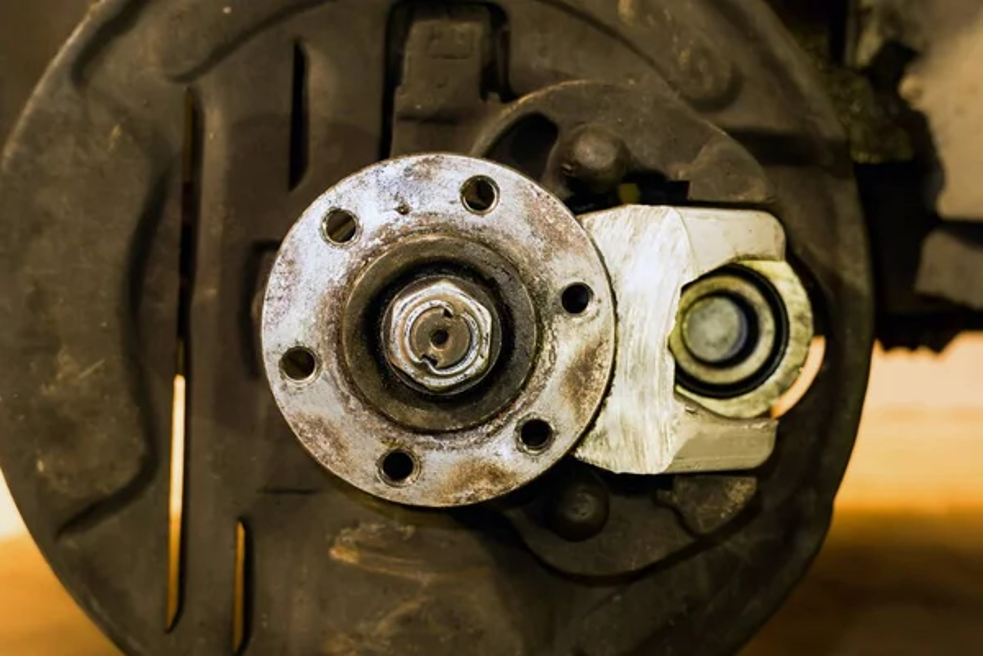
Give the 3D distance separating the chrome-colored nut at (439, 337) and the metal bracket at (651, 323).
3.4 inches
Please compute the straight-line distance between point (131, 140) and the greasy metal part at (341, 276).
4.5 inches
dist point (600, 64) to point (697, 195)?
2.8 inches
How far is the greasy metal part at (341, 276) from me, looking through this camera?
23.8 inches
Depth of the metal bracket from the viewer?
24.1 inches
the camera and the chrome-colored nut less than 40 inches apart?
Yes
